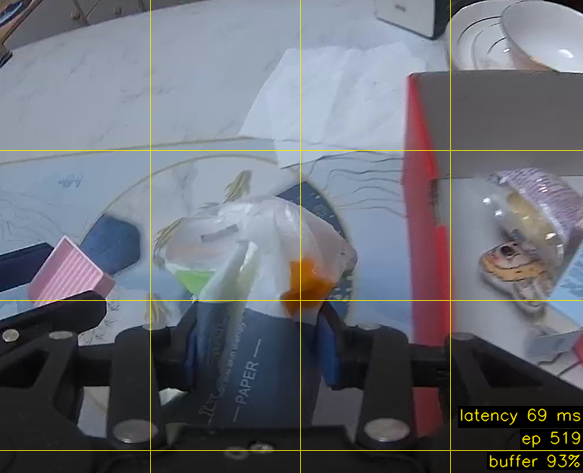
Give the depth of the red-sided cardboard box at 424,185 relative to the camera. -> approximately 22.0cm
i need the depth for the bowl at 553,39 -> approximately 30.3cm
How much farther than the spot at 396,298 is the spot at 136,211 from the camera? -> approximately 8.0cm
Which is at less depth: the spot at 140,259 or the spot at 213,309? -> the spot at 213,309
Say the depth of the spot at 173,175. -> approximately 38.2cm
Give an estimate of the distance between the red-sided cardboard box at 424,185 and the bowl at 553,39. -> approximately 23.9cm
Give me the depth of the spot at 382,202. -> approximately 32.8cm
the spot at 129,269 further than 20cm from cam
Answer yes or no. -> yes
